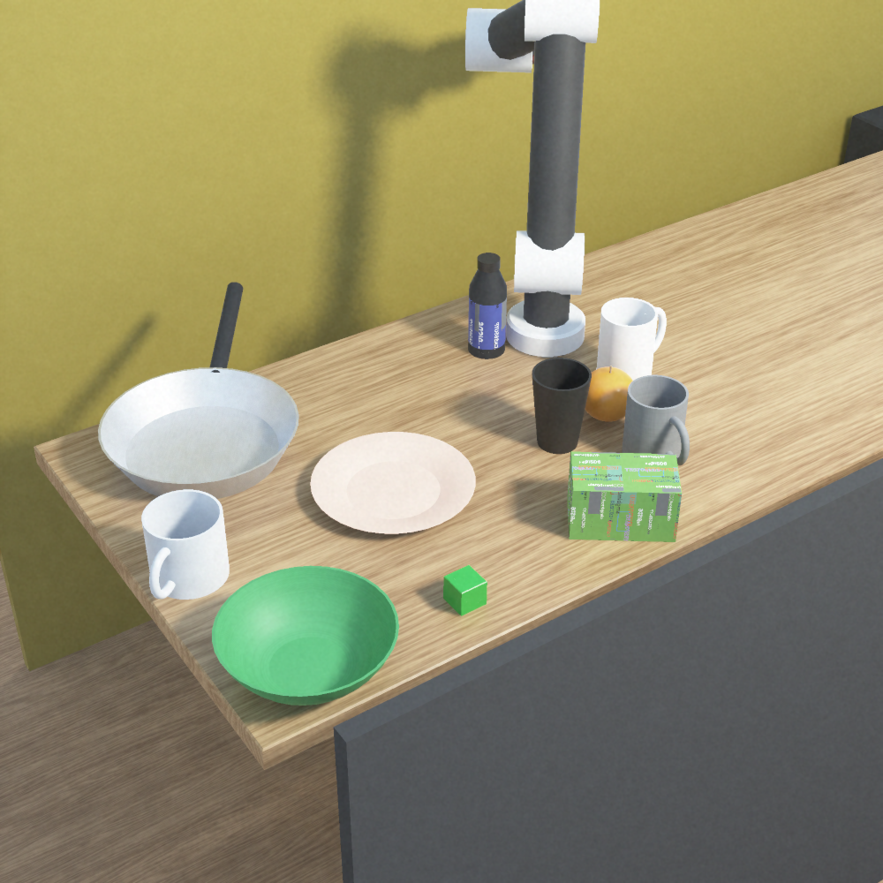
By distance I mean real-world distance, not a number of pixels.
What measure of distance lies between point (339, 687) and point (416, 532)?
257 millimetres

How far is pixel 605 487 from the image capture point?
1589 millimetres

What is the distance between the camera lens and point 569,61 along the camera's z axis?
176.3cm

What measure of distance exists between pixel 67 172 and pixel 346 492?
0.60m

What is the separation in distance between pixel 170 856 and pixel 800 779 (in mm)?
890

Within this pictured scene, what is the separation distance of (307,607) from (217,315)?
773 mm

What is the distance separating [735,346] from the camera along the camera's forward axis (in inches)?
76.95

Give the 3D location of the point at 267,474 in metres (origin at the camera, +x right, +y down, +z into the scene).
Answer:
(-0.208, 0.040, 1.719)

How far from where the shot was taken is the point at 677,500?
1.59 m

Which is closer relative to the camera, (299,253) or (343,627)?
(343,627)

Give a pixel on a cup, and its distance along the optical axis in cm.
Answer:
(560, 403), 170.2 cm

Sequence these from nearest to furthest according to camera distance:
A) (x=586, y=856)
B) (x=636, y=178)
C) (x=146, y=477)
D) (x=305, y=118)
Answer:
(x=586, y=856)
(x=146, y=477)
(x=305, y=118)
(x=636, y=178)

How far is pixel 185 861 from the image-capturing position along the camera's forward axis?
2.01 meters

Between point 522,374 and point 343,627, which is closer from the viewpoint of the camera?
point 343,627

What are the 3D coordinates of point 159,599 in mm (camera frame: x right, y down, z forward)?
(-297, 166, 1512)

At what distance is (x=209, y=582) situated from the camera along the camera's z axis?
1545 millimetres

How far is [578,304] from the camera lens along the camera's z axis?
2043 mm

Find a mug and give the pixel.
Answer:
(186, 557)

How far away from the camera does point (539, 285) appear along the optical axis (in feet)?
6.17
